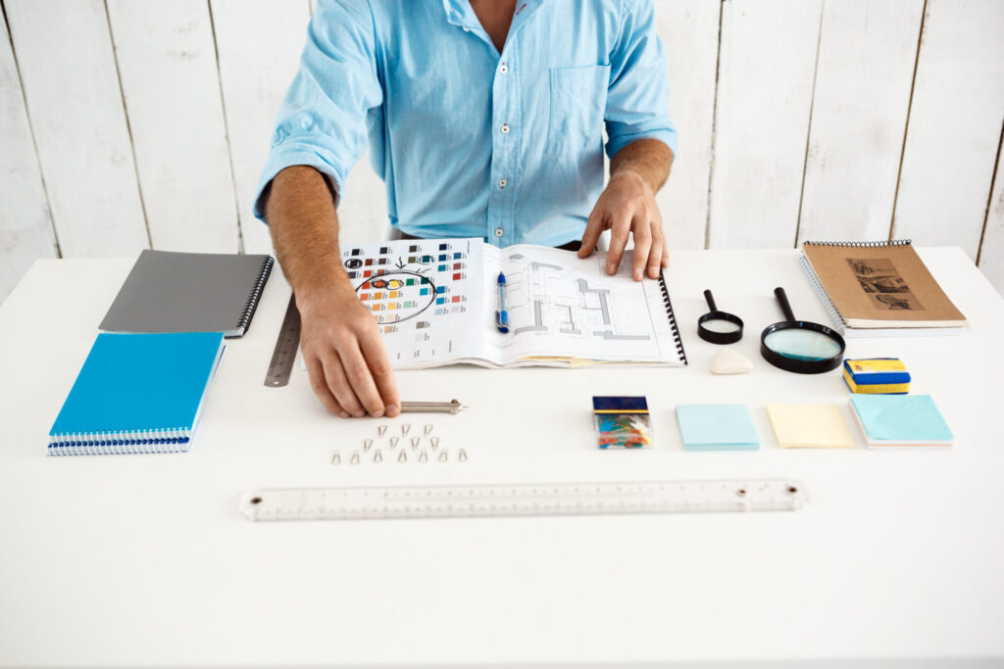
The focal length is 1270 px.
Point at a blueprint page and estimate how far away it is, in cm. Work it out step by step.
Position in the image: (576, 310)
Opposite edges: (485, 285), (672, 331)
Apparent span = sqrt((672 - 485)^2 + (331 - 285)^2) = 193 px
Physical span: about 21.8 cm
Distance = focal length * physical span / apparent span = 1270 * 21.8 / 193 = 143.5 cm
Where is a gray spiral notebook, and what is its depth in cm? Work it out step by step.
Position in the image: (189, 293)
Opposite edges: (109, 309), (267, 279)
Apparent span = sqrt((267 - 109)^2 + (309 - 279)^2) = 161 px
Physical span: about 19.3 cm
Distance = focal length * physical span / apparent span = 1270 * 19.3 / 161 = 152.2 cm
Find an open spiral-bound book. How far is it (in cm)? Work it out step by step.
Position in the image: (538, 307)
Opposite edges: (348, 277), (674, 325)
Apparent span = sqrt((674 - 348)^2 + (325 - 277)^2) = 330 px
Physical span: about 37.3 cm
Distance = focal length * physical span / apparent span = 1270 * 37.3 / 330 = 143.5 cm
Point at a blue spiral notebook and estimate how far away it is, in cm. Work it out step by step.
Position in the image: (136, 394)
Opposite edges: (48, 447), (223, 346)
Apparent span = sqrt((223 - 48)^2 + (447 - 346)^2) = 202 px
Physical span: about 20.9 cm
Distance = focal length * physical span / apparent span = 1270 * 20.9 / 202 = 131.4 cm
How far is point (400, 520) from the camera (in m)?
1.189
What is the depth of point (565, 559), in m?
1.146
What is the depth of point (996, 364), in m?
1.372
